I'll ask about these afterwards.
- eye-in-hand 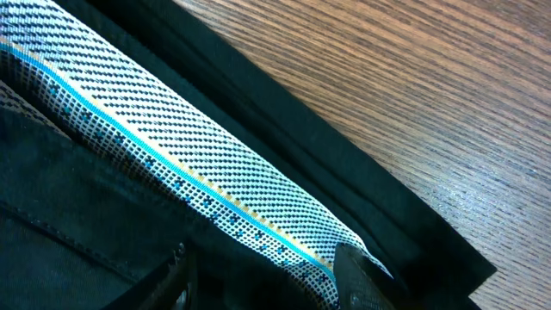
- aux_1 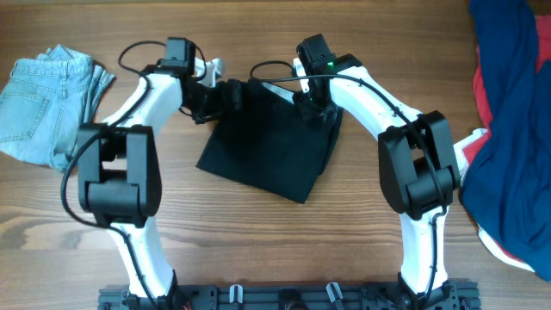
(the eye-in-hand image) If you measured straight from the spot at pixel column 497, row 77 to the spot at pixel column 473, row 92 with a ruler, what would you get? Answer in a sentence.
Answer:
The direct distance between the spot at pixel column 497, row 77 and the spot at pixel column 473, row 92 works out to 0.8 cm.
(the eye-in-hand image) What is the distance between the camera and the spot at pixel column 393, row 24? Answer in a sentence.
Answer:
From the look of it, the spot at pixel column 393, row 24 is 8.9 cm from the camera.
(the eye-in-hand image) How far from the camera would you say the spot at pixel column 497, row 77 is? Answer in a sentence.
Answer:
Measured from the camera, the spot at pixel column 497, row 77 is 9.1 cm away.
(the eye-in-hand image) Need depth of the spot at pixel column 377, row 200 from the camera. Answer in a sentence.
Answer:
Looking through the camera, the spot at pixel column 377, row 200 is about 9.7 cm away.
